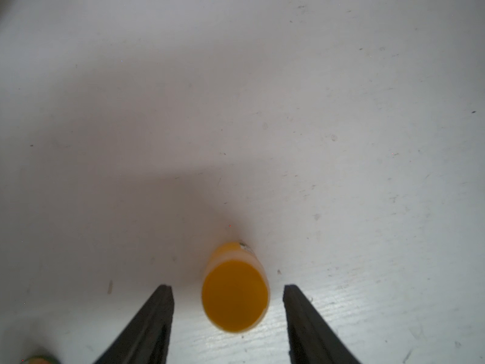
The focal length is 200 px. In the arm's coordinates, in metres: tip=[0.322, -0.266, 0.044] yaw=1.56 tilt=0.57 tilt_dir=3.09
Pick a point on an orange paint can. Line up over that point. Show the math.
Orange paint can: pixel (234, 299)
Spot straight below the gripper: (229, 293)
Offset right in the image ≈ 0.003 m
Offset up in the image ≈ -0.002 m
Image right, in the arm's axes = (cos(yaw), sin(yaw)) = (cos(1.56), sin(1.56)) = (0.011, 1.000)
Image up, in the arm's axes = (-sin(yaw), cos(yaw)) = (-1.000, 0.011)
Move = offset right * image right + offset up * image up = 0.003 * (0.011, 1.000) + (-0.002) * (-1.000, 0.011) = (0.002, 0.003) m
Target = tip + move = (0.322, -0.266) + (0.002, 0.003) = (0.324, -0.263) m
Length of the move = sqrt(0.002^2 + 0.003^2) = 0.004 m
Lined up already (within 0.02 m)? 0.004 < 0.02, so yes
